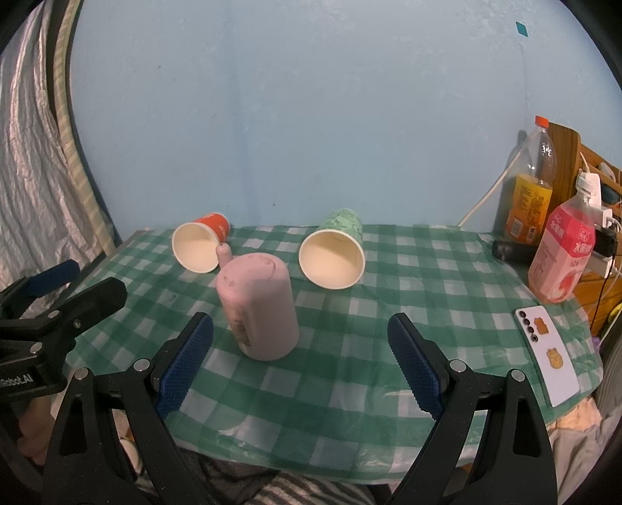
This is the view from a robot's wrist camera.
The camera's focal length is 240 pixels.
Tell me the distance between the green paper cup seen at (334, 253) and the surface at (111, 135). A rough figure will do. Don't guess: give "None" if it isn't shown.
approx. 62 centimeters

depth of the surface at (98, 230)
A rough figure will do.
approx. 50 centimeters

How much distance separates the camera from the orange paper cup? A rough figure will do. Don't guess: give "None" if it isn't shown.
approx. 39 centimeters

